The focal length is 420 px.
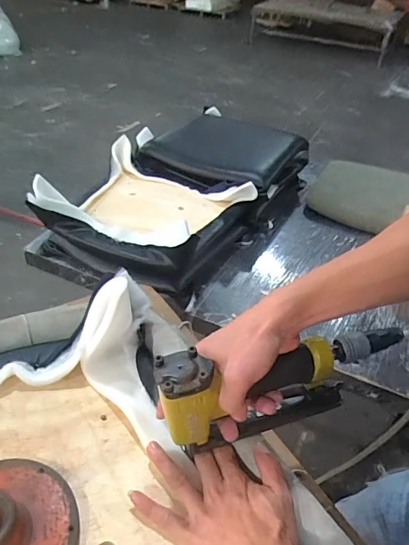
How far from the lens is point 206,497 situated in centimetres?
39.4

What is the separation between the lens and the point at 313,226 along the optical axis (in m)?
1.452

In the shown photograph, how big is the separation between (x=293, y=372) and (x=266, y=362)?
0.164 feet

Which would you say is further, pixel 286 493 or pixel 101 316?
pixel 101 316

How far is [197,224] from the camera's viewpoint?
122.9cm

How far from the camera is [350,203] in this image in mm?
1596

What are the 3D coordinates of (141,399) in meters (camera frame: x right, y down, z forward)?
(-0.075, 0.152, 0.495)

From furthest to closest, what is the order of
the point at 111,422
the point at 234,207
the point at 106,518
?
the point at 234,207, the point at 111,422, the point at 106,518

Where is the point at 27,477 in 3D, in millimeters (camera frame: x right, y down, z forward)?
(-176, 204, 403)

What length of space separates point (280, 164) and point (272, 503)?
119.9 centimetres

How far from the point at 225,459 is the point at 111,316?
0.209 meters

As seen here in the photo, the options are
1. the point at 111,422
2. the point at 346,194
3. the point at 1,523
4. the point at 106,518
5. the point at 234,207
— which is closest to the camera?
the point at 1,523

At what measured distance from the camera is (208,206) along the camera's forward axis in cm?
127.5

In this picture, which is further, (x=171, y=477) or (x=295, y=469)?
(x=295, y=469)

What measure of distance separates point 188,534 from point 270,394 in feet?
0.485

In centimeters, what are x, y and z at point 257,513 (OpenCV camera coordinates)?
(4.8, 21.7, 37.1)

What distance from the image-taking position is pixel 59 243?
3.948 ft

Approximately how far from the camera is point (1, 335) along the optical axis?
540 millimetres

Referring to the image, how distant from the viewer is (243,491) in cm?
39.2

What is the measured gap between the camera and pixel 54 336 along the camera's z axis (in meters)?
0.562

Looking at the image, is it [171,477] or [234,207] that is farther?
[234,207]

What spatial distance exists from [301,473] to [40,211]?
92.9 centimetres

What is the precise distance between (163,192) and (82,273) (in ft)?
1.177
